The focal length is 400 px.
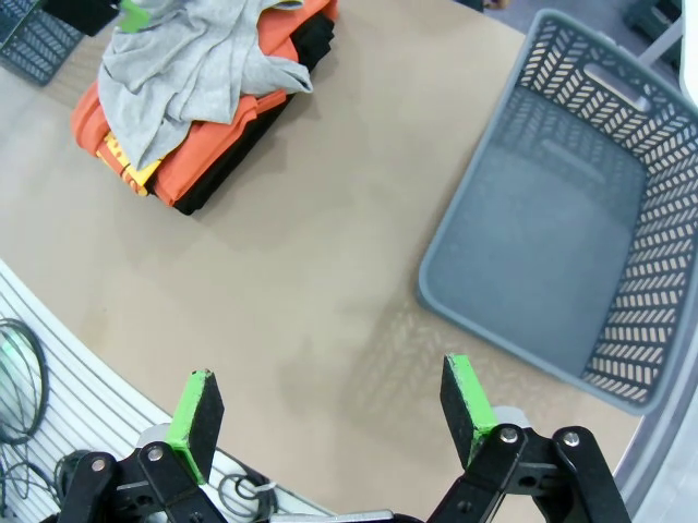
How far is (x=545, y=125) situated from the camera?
1.271ft

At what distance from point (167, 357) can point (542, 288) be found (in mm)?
389

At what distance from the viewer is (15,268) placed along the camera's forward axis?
40.1cm

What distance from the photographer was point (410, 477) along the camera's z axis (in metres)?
0.351

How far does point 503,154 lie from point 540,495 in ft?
1.210

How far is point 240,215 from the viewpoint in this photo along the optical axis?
0.392 metres

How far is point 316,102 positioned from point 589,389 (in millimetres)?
376

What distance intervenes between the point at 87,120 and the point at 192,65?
130 millimetres

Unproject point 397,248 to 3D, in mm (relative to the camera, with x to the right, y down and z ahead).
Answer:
(47, -21, 380)

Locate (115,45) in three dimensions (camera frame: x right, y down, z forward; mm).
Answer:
(-223, -216, 288)

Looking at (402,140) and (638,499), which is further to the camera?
(638,499)

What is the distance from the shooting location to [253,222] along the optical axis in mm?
390

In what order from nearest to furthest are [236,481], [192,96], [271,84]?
[192,96]
[271,84]
[236,481]

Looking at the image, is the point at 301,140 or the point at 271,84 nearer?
the point at 271,84

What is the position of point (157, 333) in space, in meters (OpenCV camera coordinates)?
(-0.200, 0.066, 0.381)

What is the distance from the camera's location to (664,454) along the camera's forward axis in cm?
102.7

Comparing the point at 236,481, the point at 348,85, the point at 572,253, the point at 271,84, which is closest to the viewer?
the point at 271,84

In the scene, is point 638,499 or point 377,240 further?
point 638,499

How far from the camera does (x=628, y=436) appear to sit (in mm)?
339

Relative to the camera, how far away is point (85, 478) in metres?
0.073

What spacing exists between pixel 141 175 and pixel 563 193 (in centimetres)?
41.9

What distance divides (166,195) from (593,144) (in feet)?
1.506

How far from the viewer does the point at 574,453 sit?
0.079 meters
